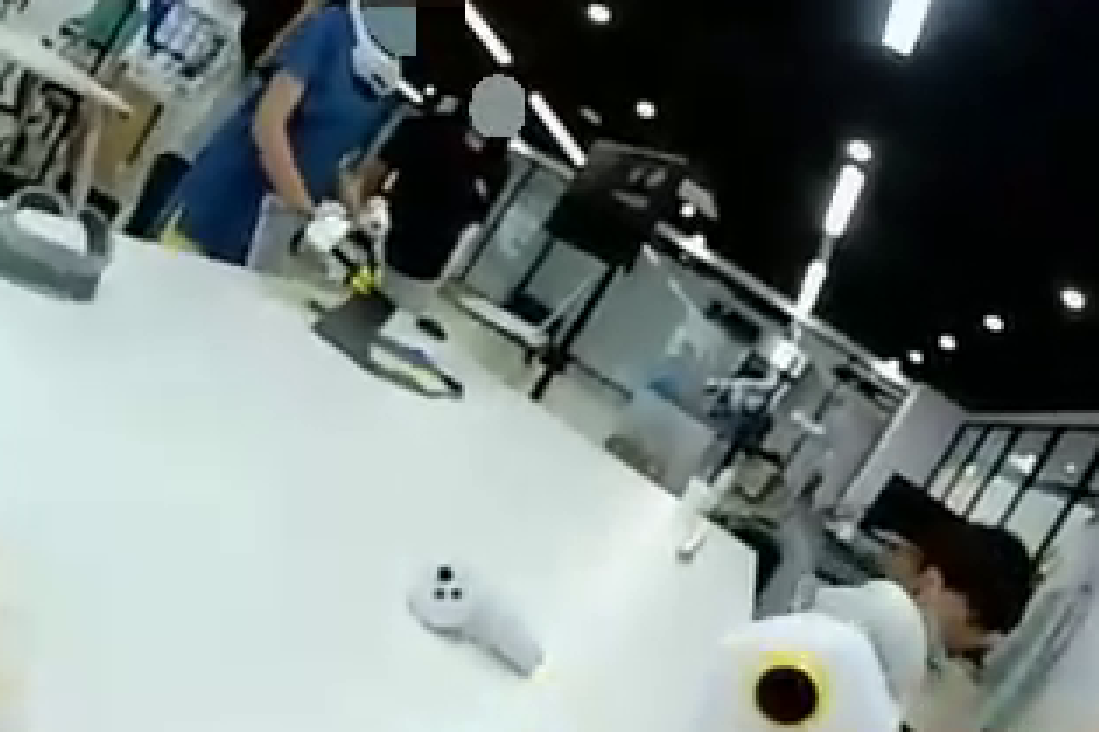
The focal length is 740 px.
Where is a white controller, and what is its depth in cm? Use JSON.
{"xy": [449, 604], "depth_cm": 60.7}
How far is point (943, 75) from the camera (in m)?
3.05
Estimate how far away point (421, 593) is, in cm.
61.0
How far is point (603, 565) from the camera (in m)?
1.05
